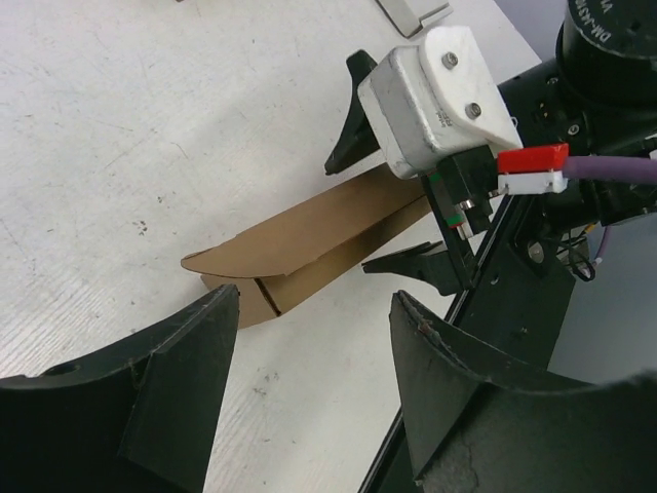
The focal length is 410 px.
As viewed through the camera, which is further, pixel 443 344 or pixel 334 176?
pixel 334 176

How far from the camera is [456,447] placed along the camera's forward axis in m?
0.073

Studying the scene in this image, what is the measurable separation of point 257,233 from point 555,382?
0.617 ft

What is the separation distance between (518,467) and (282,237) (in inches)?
7.30

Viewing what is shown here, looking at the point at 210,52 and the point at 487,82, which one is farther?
the point at 210,52

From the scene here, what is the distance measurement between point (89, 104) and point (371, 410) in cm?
33.4

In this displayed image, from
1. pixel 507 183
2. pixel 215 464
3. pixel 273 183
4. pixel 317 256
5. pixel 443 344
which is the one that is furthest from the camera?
pixel 273 183

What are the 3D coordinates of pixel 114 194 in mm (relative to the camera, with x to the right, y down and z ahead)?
(-156, -41, 294)

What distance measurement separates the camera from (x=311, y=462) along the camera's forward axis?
31.4 cm

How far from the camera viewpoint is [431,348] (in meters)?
0.090

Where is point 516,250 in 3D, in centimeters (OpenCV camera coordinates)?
(23.3, -0.1, 49.2)

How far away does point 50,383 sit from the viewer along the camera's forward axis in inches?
2.39

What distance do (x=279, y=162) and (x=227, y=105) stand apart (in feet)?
0.222

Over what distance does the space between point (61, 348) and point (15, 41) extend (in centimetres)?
22.2

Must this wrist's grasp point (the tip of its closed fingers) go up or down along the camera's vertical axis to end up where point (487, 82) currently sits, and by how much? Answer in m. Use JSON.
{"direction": "up", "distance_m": 0.077}

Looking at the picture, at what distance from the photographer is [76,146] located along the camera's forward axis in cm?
29.0

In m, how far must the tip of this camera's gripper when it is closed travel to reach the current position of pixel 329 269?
0.106

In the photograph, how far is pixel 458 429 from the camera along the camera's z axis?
7.2 centimetres

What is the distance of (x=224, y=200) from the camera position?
0.333 m

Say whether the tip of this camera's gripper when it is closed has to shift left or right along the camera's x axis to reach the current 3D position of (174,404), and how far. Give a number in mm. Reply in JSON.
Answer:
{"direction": "left", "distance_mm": 30}

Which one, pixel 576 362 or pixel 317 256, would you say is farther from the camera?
pixel 576 362

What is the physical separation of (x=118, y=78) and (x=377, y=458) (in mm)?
376

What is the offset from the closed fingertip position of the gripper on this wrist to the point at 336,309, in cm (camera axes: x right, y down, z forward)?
(1.4, 3.5, 20.8)

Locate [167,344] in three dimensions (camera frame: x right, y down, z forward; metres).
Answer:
(-0.036, 0.021, 0.091)

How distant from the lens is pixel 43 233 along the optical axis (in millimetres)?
267

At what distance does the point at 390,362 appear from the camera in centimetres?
37.0

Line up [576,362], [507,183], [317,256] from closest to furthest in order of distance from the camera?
[507,183] → [317,256] → [576,362]
